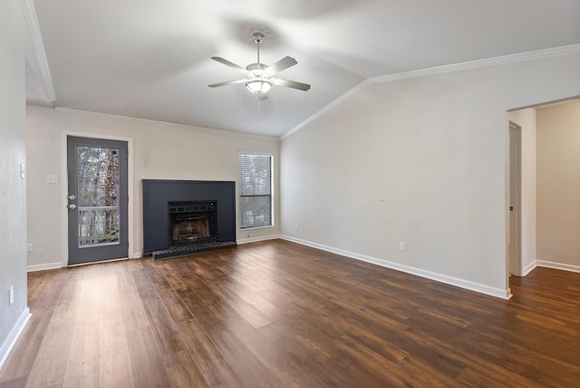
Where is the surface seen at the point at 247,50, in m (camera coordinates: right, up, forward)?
(-0.51, 1.73, 3.15)

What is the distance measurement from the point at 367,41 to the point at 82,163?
15.5 ft

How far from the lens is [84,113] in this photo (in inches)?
171

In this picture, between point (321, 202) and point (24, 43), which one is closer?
point (24, 43)

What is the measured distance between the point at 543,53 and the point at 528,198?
7.33ft

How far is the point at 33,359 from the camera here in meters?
1.95

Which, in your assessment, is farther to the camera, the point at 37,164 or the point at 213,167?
the point at 213,167

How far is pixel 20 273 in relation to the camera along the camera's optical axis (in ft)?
7.66

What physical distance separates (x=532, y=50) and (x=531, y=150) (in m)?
1.99

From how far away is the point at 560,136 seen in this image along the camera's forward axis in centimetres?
403

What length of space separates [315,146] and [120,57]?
11.7 ft

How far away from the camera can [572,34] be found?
242 centimetres

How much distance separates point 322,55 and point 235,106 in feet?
6.26

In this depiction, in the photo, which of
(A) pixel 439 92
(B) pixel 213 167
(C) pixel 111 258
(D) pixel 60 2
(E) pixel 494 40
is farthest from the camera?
(B) pixel 213 167

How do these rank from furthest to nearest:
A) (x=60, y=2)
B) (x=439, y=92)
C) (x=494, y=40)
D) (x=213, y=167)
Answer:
1. (x=213, y=167)
2. (x=439, y=92)
3. (x=494, y=40)
4. (x=60, y=2)

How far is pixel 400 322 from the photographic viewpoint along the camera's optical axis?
2465 millimetres

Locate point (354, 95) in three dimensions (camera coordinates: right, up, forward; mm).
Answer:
(1142, 1733, 4598)

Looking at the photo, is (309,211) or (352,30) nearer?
(352,30)

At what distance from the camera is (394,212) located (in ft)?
13.3

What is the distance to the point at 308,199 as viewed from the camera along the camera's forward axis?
18.7ft

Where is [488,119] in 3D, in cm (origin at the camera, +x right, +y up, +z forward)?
(237, 89, 311)

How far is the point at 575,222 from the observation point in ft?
12.9

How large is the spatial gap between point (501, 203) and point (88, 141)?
6100 millimetres
